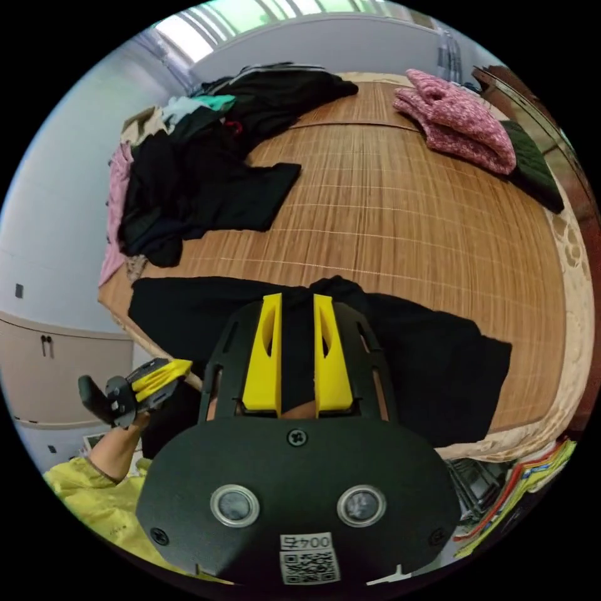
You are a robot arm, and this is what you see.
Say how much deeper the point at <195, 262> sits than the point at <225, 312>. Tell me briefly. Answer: 3.7 in.
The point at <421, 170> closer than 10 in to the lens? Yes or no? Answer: no
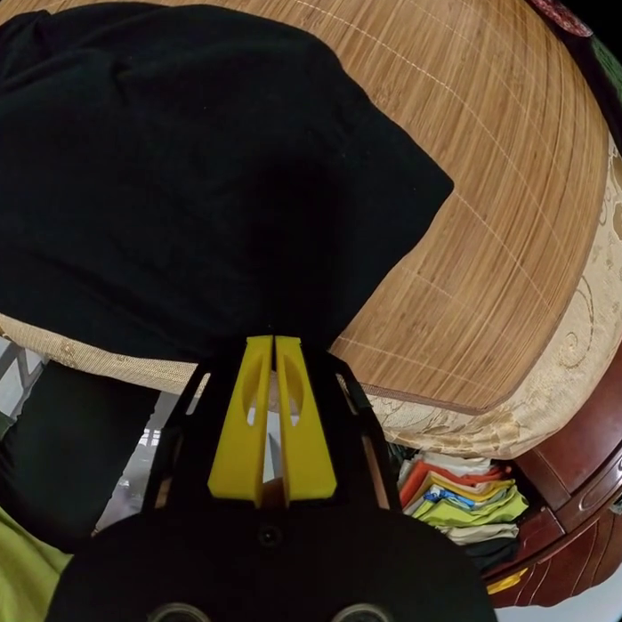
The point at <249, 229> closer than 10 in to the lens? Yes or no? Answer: yes
